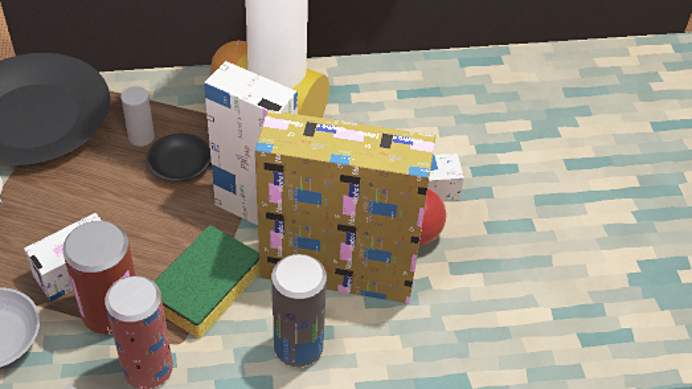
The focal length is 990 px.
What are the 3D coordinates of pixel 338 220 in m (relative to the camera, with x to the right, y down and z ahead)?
(-0.008, 0.026, 1.016)

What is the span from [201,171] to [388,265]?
281mm

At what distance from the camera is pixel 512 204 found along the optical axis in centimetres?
120.5

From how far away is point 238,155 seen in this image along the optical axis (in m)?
1.090

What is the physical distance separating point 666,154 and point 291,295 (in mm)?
576

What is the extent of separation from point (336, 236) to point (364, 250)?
0.035m

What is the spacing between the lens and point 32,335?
3.398 ft

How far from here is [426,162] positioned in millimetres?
957

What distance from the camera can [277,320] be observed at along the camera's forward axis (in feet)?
3.258

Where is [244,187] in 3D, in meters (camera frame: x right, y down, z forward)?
(-0.116, -0.008, 1.127)

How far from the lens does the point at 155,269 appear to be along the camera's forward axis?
3.672 ft

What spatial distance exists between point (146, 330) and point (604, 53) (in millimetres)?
780

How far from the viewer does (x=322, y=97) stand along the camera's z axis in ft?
3.852

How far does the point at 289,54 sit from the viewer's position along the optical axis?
108.5 cm

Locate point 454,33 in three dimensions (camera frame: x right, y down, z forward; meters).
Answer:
(0.193, -0.286, 1.788)

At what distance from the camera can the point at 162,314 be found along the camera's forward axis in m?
0.949
